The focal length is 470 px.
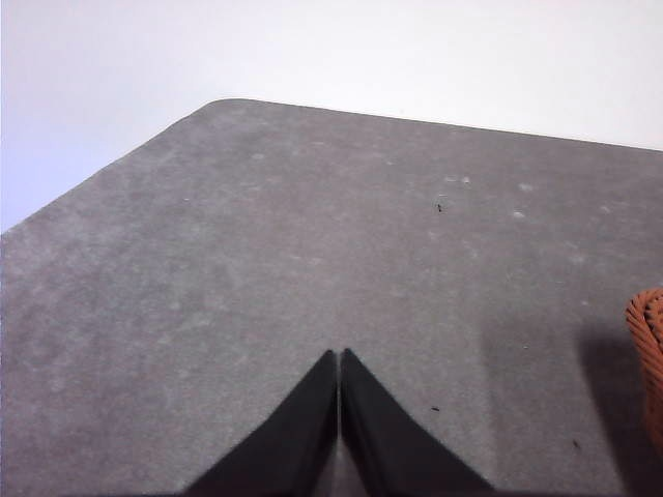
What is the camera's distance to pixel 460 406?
26.8cm

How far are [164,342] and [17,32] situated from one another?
28.14 inches

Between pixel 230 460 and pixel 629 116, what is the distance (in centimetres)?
75.6

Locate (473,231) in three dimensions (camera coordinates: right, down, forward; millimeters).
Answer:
(121, -15, 440)

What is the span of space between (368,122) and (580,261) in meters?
0.39

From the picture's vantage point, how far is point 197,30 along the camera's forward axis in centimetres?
69.4

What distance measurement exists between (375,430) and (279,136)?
1.871 ft

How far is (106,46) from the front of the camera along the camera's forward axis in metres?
0.73

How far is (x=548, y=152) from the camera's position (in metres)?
0.64

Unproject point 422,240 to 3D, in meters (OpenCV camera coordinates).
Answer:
(0.069, -0.006, 0.418)

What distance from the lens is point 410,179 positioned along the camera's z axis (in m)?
0.53

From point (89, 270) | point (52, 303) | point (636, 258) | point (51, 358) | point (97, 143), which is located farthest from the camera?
point (97, 143)

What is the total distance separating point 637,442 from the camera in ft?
0.84

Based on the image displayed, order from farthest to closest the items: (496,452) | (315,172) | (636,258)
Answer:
1. (315,172)
2. (636,258)
3. (496,452)

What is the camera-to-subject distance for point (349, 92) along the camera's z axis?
0.71 meters

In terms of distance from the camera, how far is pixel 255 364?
28.1 cm

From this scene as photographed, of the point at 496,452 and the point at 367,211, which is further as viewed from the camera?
the point at 367,211

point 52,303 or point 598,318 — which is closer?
point 52,303

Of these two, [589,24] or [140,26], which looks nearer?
[589,24]

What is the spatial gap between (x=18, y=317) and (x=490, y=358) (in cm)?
30.0

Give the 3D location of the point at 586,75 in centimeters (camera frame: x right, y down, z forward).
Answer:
(33.1, -23.6, 64.6)

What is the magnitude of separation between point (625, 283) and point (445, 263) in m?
0.14

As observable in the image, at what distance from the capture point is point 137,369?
27.2cm
